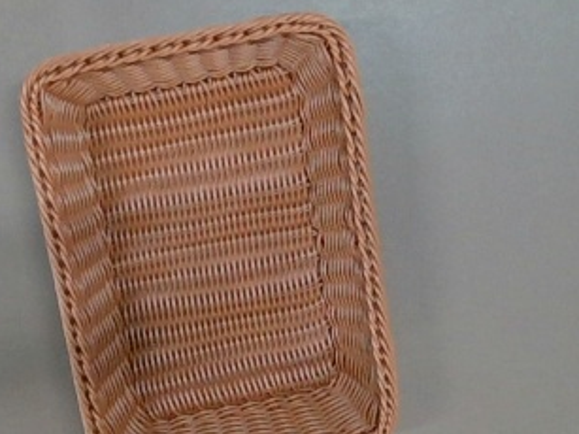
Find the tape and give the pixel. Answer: The camera can't see the tape from here.
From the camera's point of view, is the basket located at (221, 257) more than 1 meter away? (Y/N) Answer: N.
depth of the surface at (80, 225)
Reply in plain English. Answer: I'd say 0.562 meters.
